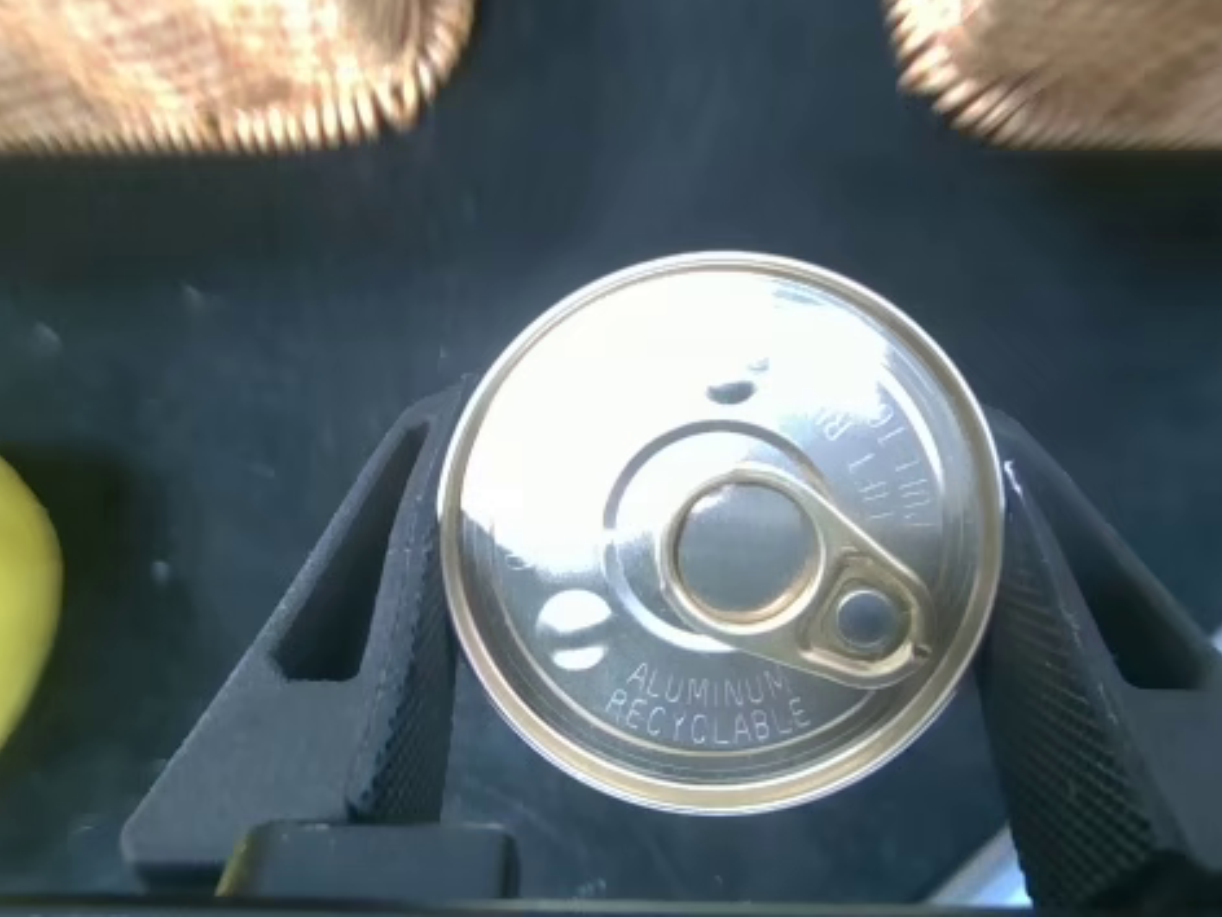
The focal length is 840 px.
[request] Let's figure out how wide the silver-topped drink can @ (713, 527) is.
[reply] 7.0 cm
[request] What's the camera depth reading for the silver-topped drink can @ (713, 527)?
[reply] 10.3 cm
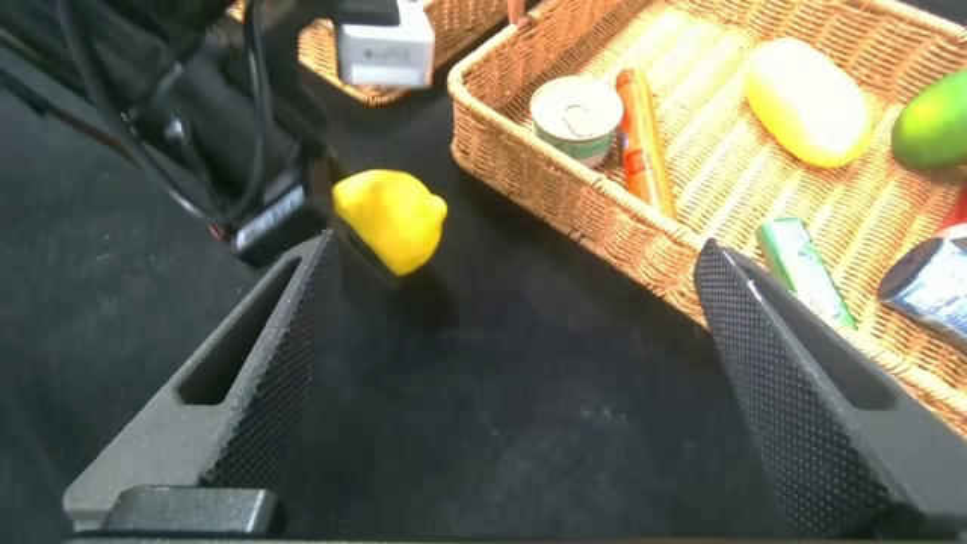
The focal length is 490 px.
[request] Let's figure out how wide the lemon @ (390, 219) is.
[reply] 6.5 cm
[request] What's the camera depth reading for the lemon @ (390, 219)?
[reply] 27.5 cm
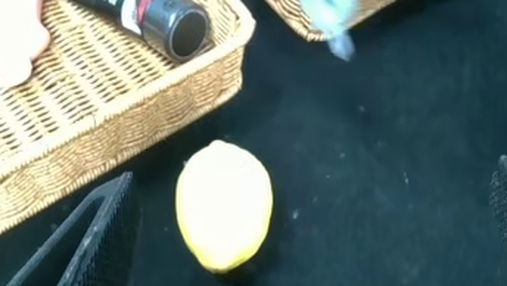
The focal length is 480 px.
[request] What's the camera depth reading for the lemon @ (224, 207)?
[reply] 29.9 cm
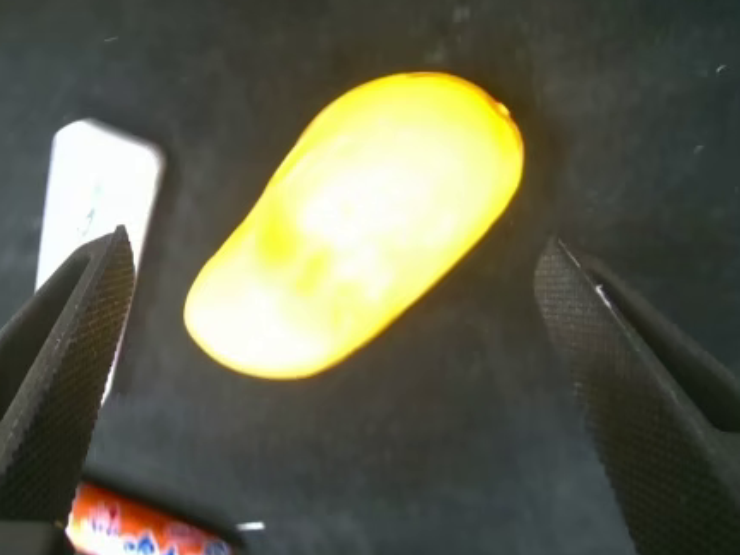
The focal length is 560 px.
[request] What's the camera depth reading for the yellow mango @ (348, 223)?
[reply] 14.8 cm
